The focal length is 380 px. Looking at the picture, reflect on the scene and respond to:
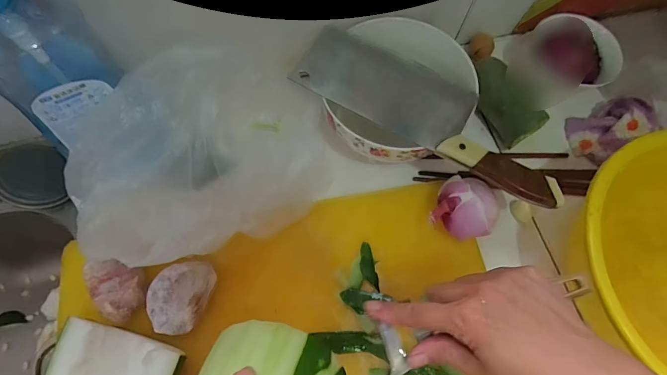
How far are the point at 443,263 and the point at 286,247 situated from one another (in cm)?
17.6

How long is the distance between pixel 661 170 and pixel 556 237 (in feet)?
0.42

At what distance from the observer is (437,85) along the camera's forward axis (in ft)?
1.36

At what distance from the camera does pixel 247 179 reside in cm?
39.6

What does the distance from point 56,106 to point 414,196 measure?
0.37m

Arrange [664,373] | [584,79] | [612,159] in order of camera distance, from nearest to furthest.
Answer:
[664,373], [612,159], [584,79]

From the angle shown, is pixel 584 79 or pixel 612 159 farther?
pixel 584 79

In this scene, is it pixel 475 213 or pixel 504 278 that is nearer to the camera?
pixel 504 278

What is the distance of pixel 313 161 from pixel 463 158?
16.1cm

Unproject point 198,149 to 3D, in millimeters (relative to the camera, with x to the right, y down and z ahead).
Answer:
(-137, -38, 381)

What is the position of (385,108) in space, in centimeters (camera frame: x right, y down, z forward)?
(5.7, -8.6, 40.9)

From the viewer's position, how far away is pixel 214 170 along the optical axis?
404 millimetres

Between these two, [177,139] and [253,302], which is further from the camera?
[253,302]

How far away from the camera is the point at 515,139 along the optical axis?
0.46 metres

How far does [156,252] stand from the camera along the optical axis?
0.32 meters

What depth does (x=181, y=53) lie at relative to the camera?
34.4cm

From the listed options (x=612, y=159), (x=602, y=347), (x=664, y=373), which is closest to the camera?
(x=602, y=347)

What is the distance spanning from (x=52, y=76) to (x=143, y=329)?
24.9 cm

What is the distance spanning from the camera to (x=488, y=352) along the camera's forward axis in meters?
0.24

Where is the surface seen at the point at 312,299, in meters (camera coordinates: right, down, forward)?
(-0.022, 0.117, 0.394)

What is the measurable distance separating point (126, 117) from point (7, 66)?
0.297 ft

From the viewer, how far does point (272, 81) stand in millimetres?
401

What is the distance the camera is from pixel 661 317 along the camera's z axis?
425 millimetres
